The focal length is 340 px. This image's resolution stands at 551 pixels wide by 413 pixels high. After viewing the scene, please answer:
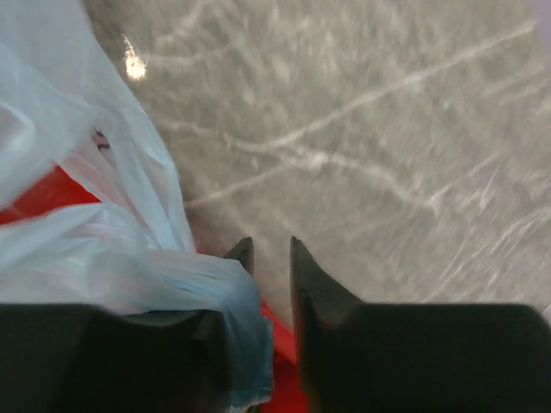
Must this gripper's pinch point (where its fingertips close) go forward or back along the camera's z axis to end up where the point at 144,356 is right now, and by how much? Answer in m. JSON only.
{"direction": "back", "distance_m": 0.114}

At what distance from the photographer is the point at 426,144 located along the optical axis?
32.3 centimetres

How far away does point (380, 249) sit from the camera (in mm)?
328

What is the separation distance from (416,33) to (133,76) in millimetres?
239

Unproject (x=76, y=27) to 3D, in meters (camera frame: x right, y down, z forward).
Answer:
(-0.130, -0.112, 0.211)

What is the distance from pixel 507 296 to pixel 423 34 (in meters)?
0.323

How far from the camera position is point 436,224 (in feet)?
1.140

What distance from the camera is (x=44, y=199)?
21.9 cm

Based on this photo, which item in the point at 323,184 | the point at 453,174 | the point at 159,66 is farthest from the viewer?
the point at 453,174

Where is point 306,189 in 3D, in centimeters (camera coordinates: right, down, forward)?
(2.1, -1.3, 28.9)

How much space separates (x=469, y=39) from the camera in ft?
1.041

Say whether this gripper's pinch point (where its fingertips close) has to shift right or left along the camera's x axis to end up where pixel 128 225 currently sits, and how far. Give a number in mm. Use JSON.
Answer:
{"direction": "left", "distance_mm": 96}

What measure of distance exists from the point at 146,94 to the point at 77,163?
0.066m

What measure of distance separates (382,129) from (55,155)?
0.254m

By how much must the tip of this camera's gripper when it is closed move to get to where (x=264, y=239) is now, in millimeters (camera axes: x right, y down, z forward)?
(-9, 11, 136)

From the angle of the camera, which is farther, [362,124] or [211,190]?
[362,124]

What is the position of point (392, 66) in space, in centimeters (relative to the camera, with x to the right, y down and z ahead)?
(9.6, -12.1, 29.5)

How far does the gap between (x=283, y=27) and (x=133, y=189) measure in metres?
0.164

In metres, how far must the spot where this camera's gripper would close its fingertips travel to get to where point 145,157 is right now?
0.135

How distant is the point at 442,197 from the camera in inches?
13.49

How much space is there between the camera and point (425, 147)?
32.4 centimetres

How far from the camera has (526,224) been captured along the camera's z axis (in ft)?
1.300

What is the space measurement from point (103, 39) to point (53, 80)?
0.136 ft

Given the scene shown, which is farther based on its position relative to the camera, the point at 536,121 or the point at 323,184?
the point at 536,121

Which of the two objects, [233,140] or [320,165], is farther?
[320,165]

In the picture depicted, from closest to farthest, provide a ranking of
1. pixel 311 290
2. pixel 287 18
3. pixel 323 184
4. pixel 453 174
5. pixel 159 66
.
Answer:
pixel 311 290 → pixel 159 66 → pixel 287 18 → pixel 323 184 → pixel 453 174

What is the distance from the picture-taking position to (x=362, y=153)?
30.1cm
